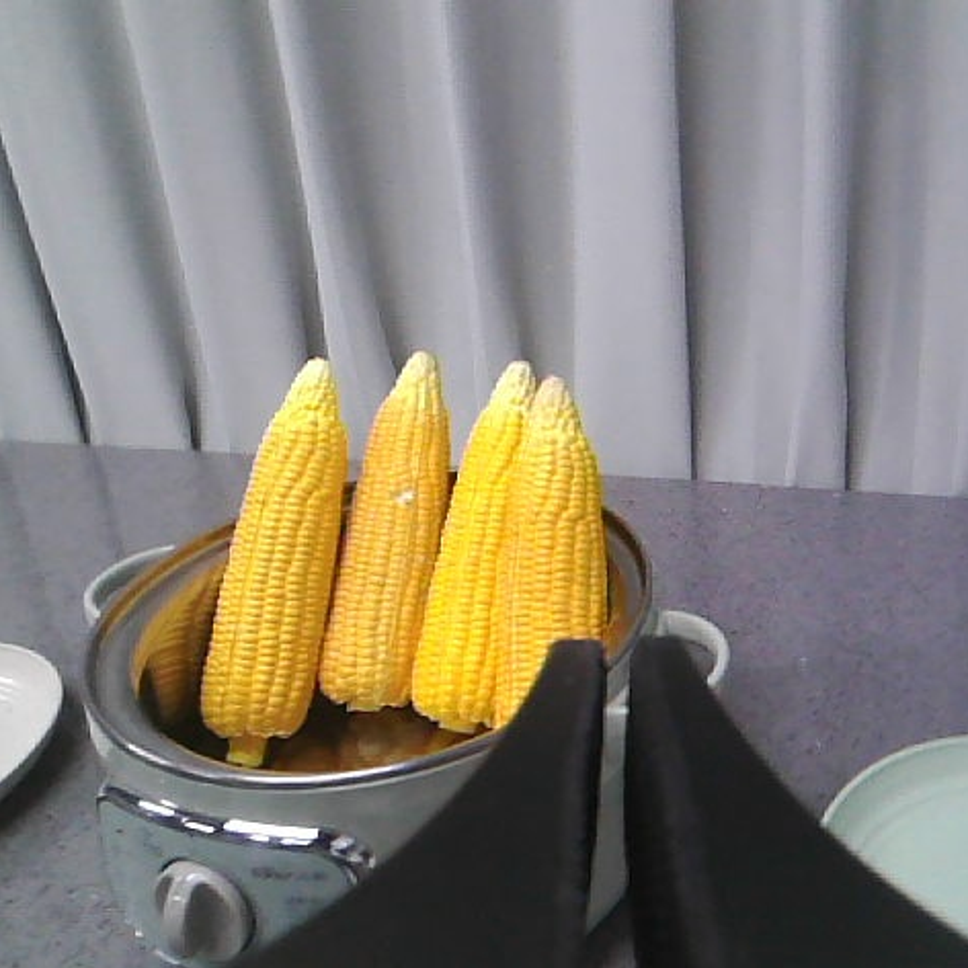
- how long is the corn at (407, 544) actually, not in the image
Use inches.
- approximately 7.2in
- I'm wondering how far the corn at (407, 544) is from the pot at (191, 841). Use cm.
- approximately 17.3cm
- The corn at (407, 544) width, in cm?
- approximately 4.5cm
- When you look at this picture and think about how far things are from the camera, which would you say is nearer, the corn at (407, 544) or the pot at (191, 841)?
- the pot
